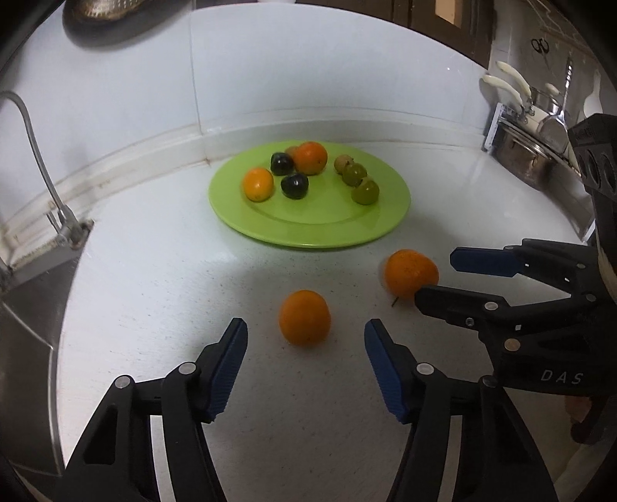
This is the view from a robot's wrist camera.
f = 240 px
Looking through the camera, the green plate at pixel (316, 228) is about 20.1 centimeters away.
From the viewpoint of this photo, the larger orange at pixel (411, 273) is 14.5 centimeters away.
Along the camera's viewing axis, the tiled wall at pixel (309, 77) is 28.1 centimeters out.
The distance from the camera to the smaller orange at pixel (305, 323) comes out to 12.7 centimeters.
Along the camera's viewing axis, point (432, 301) is 11.3 centimeters out.
The range from the camera to point (213, 233) is 21.1 centimeters.
The offset in depth of point (481, 184) relative to point (230, 376) is 24.4 centimeters.
Between point (209, 267) and point (312, 128), the one closer to the camera is point (209, 267).
